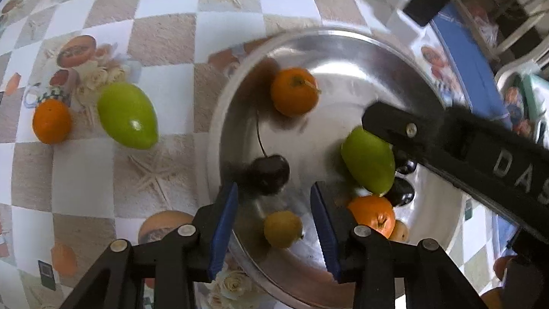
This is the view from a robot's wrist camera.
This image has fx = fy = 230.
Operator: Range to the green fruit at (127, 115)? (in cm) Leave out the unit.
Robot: 13.0
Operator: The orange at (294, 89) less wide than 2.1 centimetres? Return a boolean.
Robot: False
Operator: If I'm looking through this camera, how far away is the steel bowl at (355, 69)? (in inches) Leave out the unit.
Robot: 8.4
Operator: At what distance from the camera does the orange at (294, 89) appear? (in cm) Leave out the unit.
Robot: 16.2
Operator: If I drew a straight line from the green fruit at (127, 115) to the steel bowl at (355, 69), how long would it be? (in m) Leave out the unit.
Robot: 0.199
